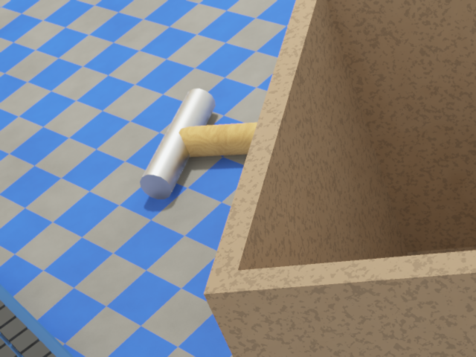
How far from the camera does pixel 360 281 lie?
511 mm

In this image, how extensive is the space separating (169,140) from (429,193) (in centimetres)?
26.7

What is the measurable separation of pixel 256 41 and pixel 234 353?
1.964 feet

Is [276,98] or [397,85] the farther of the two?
[397,85]

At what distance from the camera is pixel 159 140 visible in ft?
3.430

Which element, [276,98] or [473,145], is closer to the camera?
[276,98]

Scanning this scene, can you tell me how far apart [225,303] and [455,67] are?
10.40 inches

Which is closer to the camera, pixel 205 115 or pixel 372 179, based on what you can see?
pixel 372 179

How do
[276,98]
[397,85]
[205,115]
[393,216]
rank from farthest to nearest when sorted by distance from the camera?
1. [205,115]
2. [393,216]
3. [397,85]
4. [276,98]

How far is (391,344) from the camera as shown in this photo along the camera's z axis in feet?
1.745

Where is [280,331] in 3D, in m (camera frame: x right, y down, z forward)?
(0.019, 0.067, 0.541)

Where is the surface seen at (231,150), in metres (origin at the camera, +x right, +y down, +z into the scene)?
(-0.005, -0.022, 0.980)

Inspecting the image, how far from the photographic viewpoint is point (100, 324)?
0.886 m

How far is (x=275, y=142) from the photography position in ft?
1.989

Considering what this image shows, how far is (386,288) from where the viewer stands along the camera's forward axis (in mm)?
510

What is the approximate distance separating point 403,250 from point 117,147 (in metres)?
0.324

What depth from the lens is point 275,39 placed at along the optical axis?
1.112m

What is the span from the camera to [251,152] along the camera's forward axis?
60.6 centimetres

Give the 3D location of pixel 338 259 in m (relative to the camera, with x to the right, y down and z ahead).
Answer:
(0.056, 0.045, 0.685)

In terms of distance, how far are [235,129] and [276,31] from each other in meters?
0.178

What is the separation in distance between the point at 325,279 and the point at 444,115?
0.266m

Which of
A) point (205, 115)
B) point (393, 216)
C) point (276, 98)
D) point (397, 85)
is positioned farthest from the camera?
point (205, 115)

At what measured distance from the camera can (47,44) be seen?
4.086 ft
